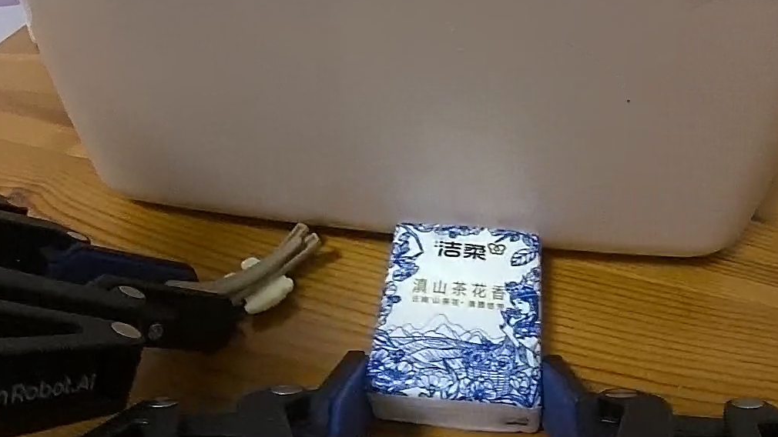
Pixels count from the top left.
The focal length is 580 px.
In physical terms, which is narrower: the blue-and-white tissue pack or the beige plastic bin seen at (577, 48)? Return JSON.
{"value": "blue-and-white tissue pack"}

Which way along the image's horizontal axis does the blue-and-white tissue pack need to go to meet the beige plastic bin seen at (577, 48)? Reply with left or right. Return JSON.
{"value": "right"}

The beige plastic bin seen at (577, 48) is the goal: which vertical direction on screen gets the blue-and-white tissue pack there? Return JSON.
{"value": "up"}

